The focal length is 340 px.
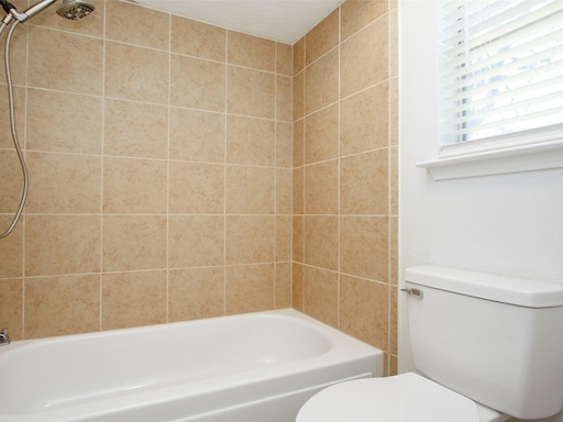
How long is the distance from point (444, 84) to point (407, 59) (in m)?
0.20

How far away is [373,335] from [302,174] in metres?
0.96

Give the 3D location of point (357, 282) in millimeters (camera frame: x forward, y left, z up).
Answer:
(1614, -352, -335)

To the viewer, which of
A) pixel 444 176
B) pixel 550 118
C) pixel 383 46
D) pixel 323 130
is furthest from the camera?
pixel 323 130

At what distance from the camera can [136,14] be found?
1.70 meters

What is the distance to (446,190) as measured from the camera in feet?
4.16

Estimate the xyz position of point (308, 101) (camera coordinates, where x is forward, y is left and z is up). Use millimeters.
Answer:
(1997, -152, 635)

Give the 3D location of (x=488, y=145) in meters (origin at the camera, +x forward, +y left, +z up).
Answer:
(1.13, -0.66, 0.21)

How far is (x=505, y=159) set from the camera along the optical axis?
1.07m

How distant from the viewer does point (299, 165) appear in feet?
6.80

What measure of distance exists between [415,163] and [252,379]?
101cm

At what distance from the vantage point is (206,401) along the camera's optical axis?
111 centimetres

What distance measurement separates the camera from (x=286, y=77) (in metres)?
2.13

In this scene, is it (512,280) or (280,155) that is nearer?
(512,280)

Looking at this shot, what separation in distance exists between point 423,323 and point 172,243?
1.24 metres

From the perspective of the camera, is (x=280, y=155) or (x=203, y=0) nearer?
(x=203, y=0)

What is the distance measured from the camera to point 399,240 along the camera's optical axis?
4.71 ft

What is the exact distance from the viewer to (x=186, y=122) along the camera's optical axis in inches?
71.9

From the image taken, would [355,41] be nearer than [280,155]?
Yes

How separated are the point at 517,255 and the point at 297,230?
1.19 metres

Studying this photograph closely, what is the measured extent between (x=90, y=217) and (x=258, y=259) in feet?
3.07

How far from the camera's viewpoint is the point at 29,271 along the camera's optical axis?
1485mm

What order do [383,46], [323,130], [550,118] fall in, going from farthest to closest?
[323,130]
[383,46]
[550,118]
